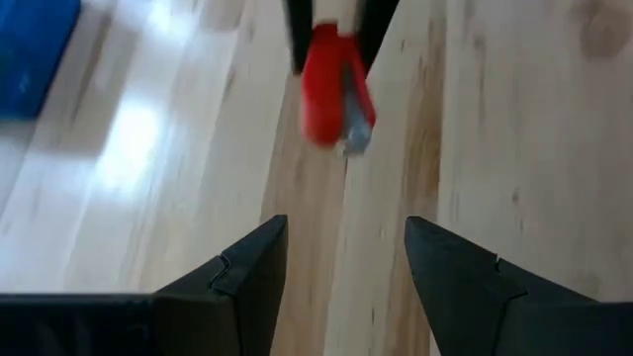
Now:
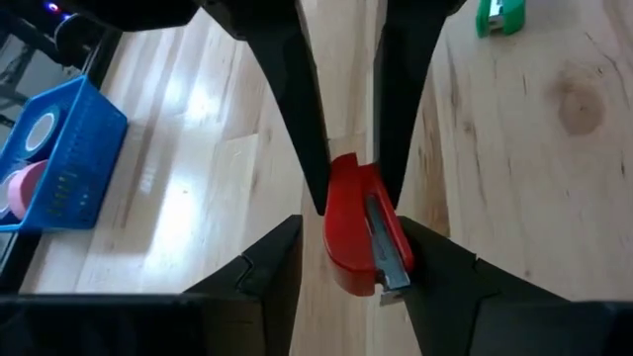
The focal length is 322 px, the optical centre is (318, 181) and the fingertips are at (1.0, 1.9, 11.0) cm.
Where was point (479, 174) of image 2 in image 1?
[482, 90]
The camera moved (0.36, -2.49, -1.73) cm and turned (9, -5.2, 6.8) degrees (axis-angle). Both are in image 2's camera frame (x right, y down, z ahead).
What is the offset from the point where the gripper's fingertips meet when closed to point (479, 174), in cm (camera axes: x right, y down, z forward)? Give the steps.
In image 1: (482, 90)
Lens distortion: small
Corrected for the turn = (482, 90) rotated by (-9, 5.2, -6.8) degrees = (504, 119)
Parallax in y = 119 − 174 = -55 px
Pixels from centre = 119 − 181 = -62 px
Depth = (focal length × move down − pixels from centre × move ahead) / parallax = (322 × (-2.49) − (-62) × (-1.73)) / (-55) = (-801.78 − 107.26) / (-55) = -909.04 / (-55) = 16.5 cm
Right of the camera = (x − centre x) × depth / focal length = (479 − 318) × 16.5 / 322 = 8.2 cm
Down from the camera = (y − centre y) × depth / focal length = (174 − 181) × 16.5 / 322 = -0.4 cm
From the fingertips = (right, down, depth) − fingertips = (8.2, -0.4, 16.5) − (1.0, 1.9, 11.0) = (7.2, -2.3, 5.5) cm
Is that point where the fingertips would close? no
